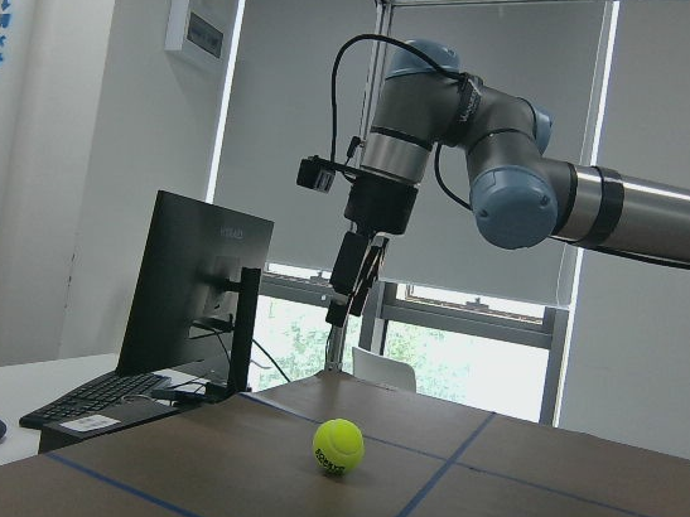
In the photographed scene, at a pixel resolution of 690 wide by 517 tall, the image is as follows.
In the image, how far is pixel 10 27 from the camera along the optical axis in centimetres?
210.8

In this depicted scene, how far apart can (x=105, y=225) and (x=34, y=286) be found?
33.6 centimetres

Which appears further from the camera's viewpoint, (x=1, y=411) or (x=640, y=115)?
(x=640, y=115)

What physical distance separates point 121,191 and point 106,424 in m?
1.531

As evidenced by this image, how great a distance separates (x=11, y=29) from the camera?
6.918 feet

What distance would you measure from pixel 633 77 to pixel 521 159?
1.907 meters

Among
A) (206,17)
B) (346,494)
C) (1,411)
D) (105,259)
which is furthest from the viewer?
(206,17)

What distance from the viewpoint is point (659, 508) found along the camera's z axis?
0.828 meters

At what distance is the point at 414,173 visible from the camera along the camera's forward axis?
0.636 m

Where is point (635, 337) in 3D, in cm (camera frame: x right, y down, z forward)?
(105.2, 28.6, 212.5)

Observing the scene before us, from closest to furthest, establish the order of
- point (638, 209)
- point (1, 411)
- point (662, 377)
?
point (638, 209), point (1, 411), point (662, 377)

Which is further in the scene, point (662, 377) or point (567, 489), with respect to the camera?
point (662, 377)

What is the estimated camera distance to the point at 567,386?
2.200 m

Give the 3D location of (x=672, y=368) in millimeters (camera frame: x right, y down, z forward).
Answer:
(1161, 391, 2075)

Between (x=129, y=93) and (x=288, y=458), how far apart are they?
6.038ft

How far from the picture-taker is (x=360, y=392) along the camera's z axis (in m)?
1.236

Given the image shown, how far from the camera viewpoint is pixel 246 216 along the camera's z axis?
49.78 inches

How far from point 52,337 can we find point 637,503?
196.7 centimetres

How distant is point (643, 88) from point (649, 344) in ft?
3.071

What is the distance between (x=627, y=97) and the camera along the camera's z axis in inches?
84.99

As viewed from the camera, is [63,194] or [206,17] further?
[206,17]

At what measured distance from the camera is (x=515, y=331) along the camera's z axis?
8.023ft

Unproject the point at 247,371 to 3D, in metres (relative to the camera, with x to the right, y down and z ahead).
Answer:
(-0.196, 0.227, 1.184)
